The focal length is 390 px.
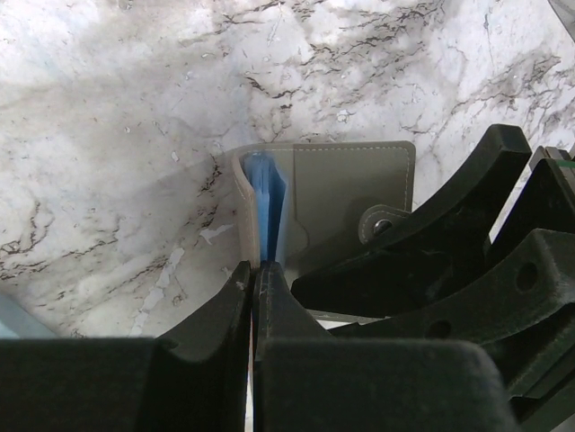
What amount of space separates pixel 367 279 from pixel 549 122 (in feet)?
0.913

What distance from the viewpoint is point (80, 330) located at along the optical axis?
0.585ft

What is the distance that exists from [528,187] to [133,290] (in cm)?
17.3

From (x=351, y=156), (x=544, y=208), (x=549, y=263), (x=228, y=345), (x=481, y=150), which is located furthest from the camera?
(x=351, y=156)

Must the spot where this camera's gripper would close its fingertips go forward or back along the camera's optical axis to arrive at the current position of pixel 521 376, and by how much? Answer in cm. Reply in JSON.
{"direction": "back", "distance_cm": 3.5}

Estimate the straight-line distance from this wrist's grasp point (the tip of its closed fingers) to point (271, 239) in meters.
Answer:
0.013

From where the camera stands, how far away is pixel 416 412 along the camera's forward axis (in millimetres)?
30

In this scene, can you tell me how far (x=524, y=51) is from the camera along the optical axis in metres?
0.298

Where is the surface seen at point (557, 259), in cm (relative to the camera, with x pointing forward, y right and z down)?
(9.8, 6.7, 1.1)

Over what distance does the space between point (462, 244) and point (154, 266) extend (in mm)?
140

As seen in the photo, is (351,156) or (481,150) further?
(351,156)

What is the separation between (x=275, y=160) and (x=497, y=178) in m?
0.093

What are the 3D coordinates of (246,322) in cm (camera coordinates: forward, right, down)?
(8.9, -1.0, 2.4)

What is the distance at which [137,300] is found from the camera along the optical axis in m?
0.189

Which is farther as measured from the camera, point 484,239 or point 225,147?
point 225,147

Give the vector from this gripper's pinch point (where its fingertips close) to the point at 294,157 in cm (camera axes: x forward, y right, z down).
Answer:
(4.1, 1.5, -4.9)

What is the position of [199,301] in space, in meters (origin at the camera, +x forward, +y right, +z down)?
(0.208, -0.048, 0.046)

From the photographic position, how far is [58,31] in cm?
14.2

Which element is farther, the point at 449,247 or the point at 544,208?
the point at 449,247

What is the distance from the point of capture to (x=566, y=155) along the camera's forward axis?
5.67 inches

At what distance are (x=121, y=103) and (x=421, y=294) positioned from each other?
15.6 centimetres

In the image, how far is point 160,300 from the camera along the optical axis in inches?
7.71

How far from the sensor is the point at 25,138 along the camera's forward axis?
146mm

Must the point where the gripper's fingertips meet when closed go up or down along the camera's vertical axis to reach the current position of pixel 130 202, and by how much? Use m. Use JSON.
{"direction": "up", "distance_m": 0.027}

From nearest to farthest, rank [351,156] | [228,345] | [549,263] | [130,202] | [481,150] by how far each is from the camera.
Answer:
[228,345] → [549,263] → [481,150] → [130,202] → [351,156]

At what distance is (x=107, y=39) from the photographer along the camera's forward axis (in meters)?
0.151

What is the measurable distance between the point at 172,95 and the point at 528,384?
6.65 inches
